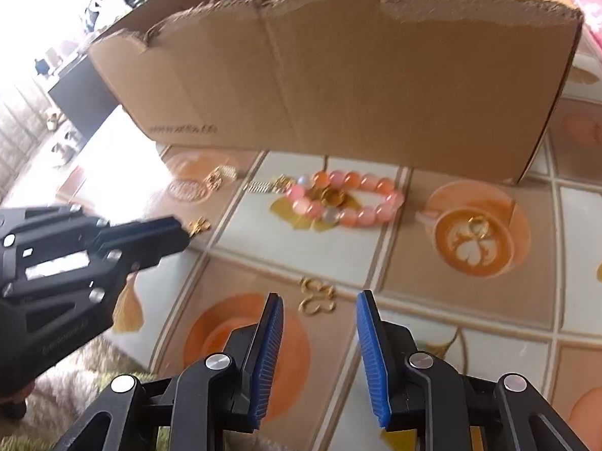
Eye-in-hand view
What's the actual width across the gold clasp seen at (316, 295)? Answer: 1.7 centimetres.
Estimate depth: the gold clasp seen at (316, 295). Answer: 17.1 centimetres.
